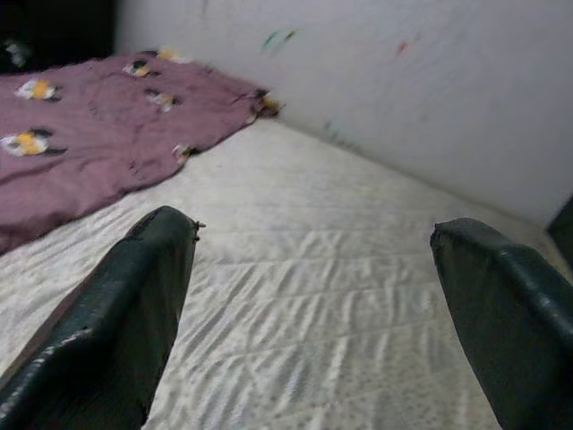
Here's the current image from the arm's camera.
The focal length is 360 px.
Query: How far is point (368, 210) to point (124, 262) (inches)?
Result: 37.1 inches
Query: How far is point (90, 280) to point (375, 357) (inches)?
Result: 23.4 inches
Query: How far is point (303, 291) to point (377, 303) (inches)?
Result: 5.8 inches
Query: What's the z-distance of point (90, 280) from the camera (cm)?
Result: 6.3 centimeters
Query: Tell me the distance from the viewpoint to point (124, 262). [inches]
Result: 2.6 inches
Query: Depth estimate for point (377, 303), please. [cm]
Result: 69.2 centimeters
